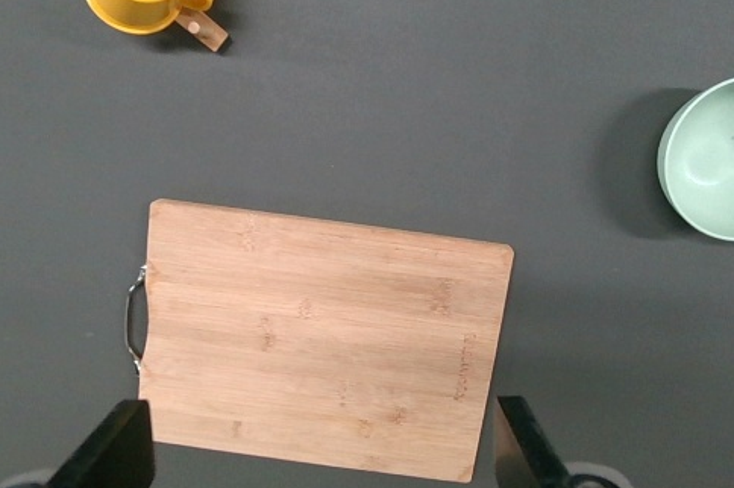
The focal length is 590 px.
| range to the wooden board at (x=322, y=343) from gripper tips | 39.2 centimetres |
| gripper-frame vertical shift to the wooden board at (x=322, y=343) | down by 9.2 centimetres |
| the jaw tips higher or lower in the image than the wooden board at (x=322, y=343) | lower |
